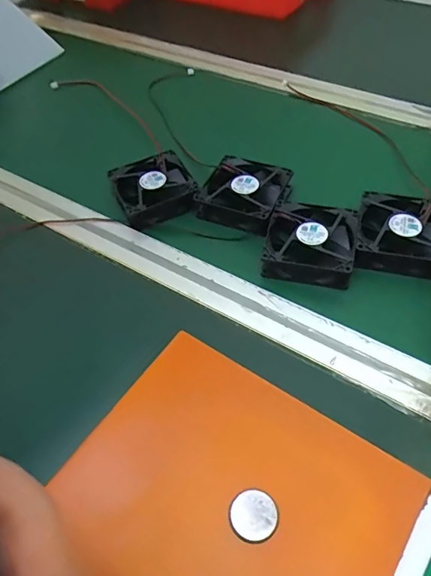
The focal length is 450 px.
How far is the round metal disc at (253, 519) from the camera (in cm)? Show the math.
Opposite edges: (253, 489), (253, 543)
True span ≈ 3.3 cm
Apparent span = 543 − 489 = 54 px
Distance from the camera = focal length × true span / apparent span = 450 × 3.3 / 54 = 27.5 cm
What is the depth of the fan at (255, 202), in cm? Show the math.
Opposite edges: (205, 182), (282, 201)
True span ≈ 8.3 cm
Apparent span = √((282 − 205)² + (201 − 182)²) = 79 px
Distance from the camera = focal length × true span / apparent span = 450 × 8.3 / 79 = 47.3 cm
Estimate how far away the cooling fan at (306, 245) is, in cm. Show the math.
Opposite edges: (265, 238), (355, 252)
True span ≈ 8.6 cm
Apparent span = √((355 − 265)² + (252 − 238)²) = 91 px
Distance from the camera = focal length × true span / apparent span = 450 × 8.6 / 91 = 42.5 cm
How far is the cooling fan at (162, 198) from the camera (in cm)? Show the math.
Opposite edges: (117, 203), (190, 174)
True span ≈ 8.4 cm
Apparent span = √((190 − 117)² + (203 − 174)²) = 79 px
Distance from the camera = focal length × true span / apparent span = 450 × 8.4 / 79 = 47.8 cm
